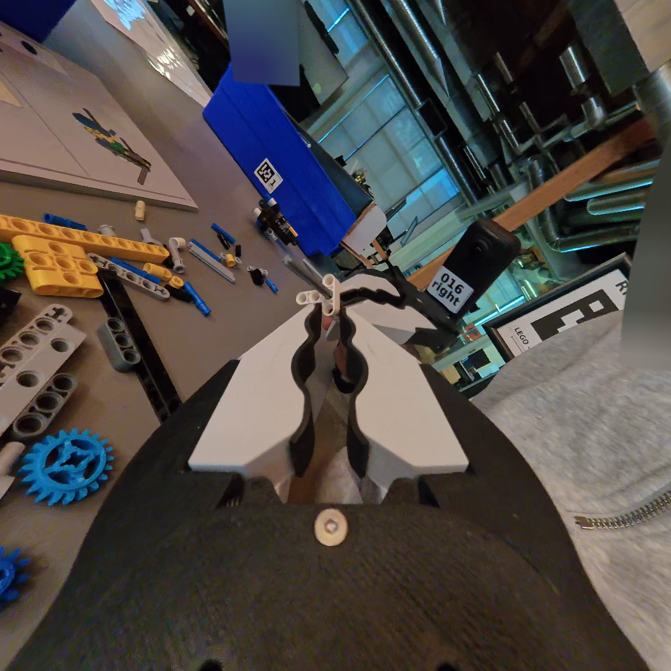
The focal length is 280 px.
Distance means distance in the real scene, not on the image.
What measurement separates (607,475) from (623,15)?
114.40 inches

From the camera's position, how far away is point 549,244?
3.428 meters

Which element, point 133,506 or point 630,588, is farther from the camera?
point 630,588

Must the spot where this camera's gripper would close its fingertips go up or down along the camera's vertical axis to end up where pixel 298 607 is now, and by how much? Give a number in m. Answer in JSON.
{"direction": "down", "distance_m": 0.054}

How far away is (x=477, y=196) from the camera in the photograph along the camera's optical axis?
16.283 ft

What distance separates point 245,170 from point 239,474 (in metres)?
0.499

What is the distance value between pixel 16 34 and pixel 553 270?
472.9 centimetres

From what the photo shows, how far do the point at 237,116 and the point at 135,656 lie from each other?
0.545 metres

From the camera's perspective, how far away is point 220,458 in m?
0.066

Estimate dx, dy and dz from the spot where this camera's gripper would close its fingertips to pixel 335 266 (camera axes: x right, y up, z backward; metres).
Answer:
(0.000, 0.139, -0.474)

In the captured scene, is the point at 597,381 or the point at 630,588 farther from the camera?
the point at 597,381

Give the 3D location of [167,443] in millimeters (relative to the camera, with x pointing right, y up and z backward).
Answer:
(-41, -26, -69)

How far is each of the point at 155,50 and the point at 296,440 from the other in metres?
0.625

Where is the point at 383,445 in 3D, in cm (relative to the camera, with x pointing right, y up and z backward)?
(1.2, -2.7, -6.8)

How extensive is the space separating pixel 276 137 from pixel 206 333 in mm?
379

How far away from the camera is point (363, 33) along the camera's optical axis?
494.1 centimetres

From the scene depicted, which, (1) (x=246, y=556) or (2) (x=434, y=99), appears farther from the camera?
(2) (x=434, y=99)

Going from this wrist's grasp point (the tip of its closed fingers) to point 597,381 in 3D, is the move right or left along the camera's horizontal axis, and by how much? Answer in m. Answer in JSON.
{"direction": "right", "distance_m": 0.196}

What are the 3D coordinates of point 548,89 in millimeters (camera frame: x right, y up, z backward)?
(2282, 2638, -3016)

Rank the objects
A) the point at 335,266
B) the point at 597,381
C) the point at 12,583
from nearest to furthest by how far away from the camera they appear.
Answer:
1. the point at 12,583
2. the point at 597,381
3. the point at 335,266

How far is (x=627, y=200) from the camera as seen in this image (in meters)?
2.176

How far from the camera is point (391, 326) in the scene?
17.6cm

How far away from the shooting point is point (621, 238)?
2.555m

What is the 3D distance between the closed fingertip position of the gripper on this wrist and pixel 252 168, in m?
0.404

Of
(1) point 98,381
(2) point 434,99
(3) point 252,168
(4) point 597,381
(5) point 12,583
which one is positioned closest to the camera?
(5) point 12,583

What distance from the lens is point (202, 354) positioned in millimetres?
165

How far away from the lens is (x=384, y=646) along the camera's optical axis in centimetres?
3.8
